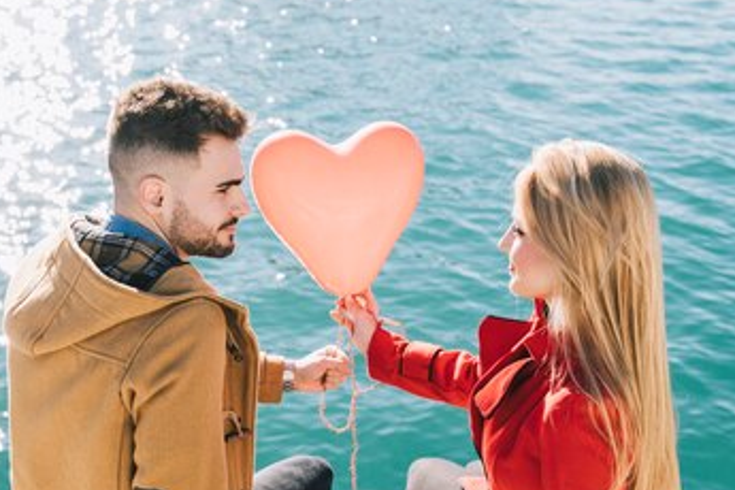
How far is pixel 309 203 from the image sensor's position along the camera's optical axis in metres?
4.05

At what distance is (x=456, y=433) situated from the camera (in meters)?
8.16

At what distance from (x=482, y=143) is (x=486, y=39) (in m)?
5.34

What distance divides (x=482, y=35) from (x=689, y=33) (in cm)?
355

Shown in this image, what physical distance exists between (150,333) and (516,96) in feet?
43.6

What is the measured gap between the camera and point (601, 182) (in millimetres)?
3279

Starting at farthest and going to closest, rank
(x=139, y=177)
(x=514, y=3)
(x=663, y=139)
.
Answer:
1. (x=514, y=3)
2. (x=663, y=139)
3. (x=139, y=177)

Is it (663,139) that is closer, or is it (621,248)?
(621,248)

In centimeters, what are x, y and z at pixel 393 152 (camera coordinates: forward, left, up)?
(410, -10, 35)

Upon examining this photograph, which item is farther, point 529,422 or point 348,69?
point 348,69

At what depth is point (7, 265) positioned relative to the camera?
10.7 metres

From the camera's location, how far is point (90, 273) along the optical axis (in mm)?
3053

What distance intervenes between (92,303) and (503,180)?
10.1 meters

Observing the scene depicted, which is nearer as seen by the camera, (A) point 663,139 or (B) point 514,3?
(A) point 663,139

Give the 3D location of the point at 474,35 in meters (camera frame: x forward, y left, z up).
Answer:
(19.03, -1.84, 3.63)

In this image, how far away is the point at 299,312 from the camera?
9954 mm

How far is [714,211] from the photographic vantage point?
472 inches

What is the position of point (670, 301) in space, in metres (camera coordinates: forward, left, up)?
(10.09, -2.81, -0.53)

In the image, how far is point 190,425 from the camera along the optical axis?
3037mm

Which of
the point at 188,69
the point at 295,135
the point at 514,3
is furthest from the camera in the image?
the point at 514,3

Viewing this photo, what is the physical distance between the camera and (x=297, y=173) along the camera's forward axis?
13.1 feet

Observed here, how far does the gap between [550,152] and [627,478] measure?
1.05 metres

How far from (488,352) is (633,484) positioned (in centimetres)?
73
